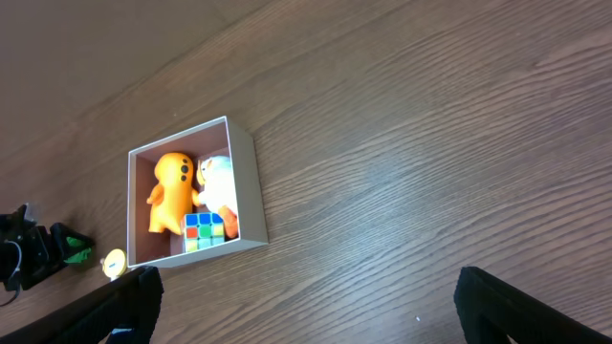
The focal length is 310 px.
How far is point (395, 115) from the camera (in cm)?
48.3
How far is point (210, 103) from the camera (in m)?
0.615
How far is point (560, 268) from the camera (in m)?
0.363
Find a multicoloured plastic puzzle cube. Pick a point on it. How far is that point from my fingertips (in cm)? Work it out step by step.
Where the fingertips would meet: pixel (302, 284), depth ≈ 9.5 cm
Multicoloured plastic puzzle cube: pixel (203, 224), depth ≈ 47.3 cm
Ahead = object depth − fingertip depth = 47.3 − 9.5 = 37.8 cm
Right of the fingertips ≈ -15.2 cm
Down from the fingertips ≈ 4.7 cm
Straight-line distance = √(ahead² + right² + down²) = √(37.8² + (-15.2)² + 4.7²) = 41.0 cm
